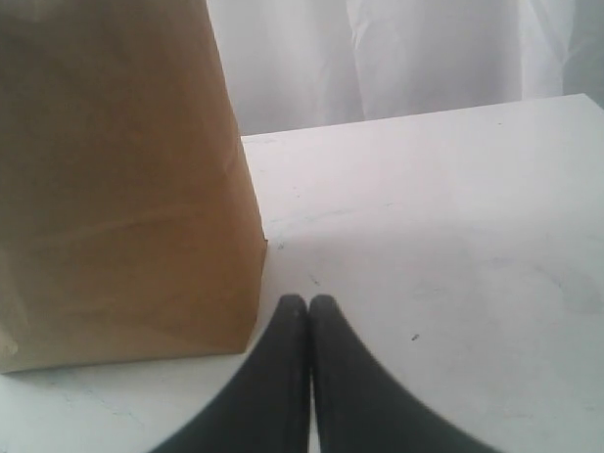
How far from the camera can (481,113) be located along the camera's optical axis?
0.67 m

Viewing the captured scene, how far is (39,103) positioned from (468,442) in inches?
10.43

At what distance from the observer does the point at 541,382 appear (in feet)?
1.01

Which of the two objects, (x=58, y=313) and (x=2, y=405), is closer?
(x=58, y=313)

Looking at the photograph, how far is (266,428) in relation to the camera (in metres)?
0.07

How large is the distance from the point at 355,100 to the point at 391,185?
29.9 centimetres

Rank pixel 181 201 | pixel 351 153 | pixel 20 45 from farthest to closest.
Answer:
pixel 351 153, pixel 181 201, pixel 20 45

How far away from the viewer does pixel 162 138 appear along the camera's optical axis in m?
0.28

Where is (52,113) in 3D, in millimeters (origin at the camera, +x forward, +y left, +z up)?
(257, 133, 61)

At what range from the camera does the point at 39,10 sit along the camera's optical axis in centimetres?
22.9

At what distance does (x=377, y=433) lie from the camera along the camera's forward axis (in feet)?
0.21

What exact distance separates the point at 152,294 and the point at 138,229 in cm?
5.4

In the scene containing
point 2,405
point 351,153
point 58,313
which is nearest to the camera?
point 58,313

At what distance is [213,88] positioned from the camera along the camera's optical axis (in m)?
0.31

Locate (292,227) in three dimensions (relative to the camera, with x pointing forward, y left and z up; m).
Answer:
(0.509, 0.010, -0.001)

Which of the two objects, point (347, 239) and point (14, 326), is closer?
point (14, 326)

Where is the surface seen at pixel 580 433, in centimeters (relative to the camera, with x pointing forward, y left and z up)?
(27.7, -15.5, -11.5)

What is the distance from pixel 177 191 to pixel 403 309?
0.20 m

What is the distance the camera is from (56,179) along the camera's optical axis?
0.28m

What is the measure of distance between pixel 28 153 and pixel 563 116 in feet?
1.99

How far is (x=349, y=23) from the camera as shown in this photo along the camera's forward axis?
2.390 feet

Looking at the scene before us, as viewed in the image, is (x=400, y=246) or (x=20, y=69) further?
(x=400, y=246)

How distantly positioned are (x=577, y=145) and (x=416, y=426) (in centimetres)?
57.8
